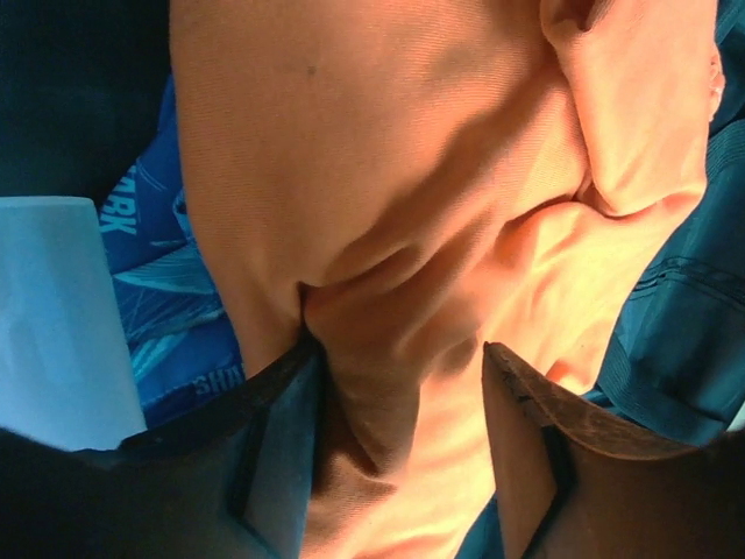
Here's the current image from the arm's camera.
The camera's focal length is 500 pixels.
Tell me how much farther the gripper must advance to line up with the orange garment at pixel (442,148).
Roughly 0.8 cm ahead of the tips.
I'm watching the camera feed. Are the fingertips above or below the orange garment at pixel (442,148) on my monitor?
The fingertips appear below the orange garment at pixel (442,148) in the photo.
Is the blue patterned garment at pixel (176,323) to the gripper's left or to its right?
Left.
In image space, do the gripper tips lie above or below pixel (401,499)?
In the frame, the gripper tips are above pixel (401,499).
